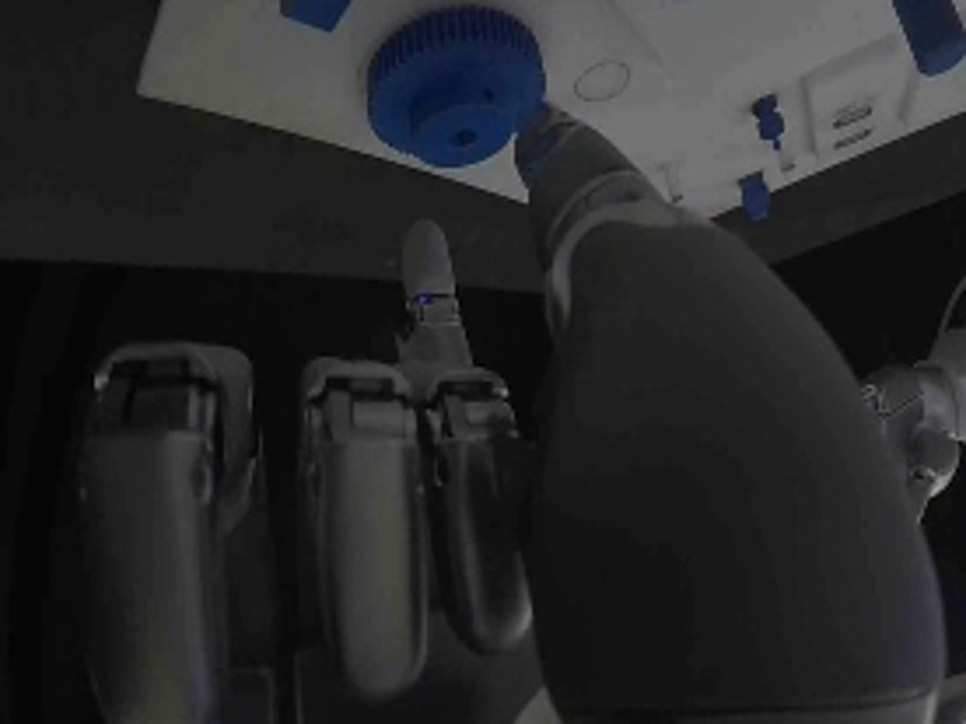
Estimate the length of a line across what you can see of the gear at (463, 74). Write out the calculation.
Actual size ≈ 5.5 cm
Edges: (392, 146), (516, 22)
Apparent size = √((516 − 392)² + (146 − 22)²) = 175 px
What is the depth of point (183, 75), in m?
0.111
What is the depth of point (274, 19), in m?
0.108
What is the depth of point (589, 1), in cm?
13.4
